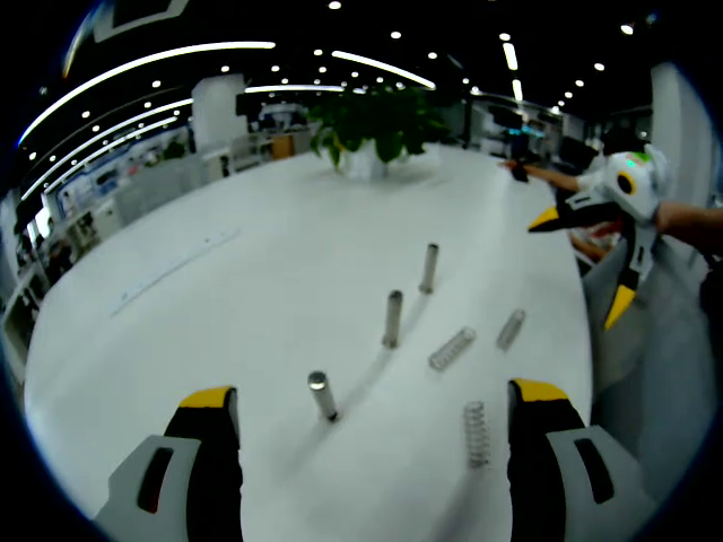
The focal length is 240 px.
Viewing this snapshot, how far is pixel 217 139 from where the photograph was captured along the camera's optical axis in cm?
329.5

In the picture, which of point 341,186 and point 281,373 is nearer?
point 281,373

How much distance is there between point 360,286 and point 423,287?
70 millimetres

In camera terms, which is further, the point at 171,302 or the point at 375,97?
the point at 375,97

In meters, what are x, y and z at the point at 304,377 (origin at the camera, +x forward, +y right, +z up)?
(0.180, -0.053, -0.083)

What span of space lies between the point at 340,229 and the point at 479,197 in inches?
15.58

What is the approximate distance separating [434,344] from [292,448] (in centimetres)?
14.9

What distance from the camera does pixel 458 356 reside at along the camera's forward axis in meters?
0.194

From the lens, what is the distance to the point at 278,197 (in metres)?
0.542

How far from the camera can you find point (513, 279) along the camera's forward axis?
283mm

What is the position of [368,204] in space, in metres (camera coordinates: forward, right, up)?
(0.479, 0.000, 0.147)

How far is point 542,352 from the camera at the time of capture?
18.8 centimetres

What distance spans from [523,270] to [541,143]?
5.202m

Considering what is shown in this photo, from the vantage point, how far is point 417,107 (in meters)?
0.507

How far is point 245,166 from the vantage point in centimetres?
242.9

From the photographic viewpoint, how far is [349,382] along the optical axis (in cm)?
17.9

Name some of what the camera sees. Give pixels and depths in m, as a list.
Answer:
- leafy green potted plant (373, 124): 0.503 m
- upright grey metal pins (393, 317): 0.185 m
- coiled steel spring (476, 433): 0.138 m
- short grey steel pin (322, 395): 0.121 m

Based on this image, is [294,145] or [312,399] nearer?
[312,399]
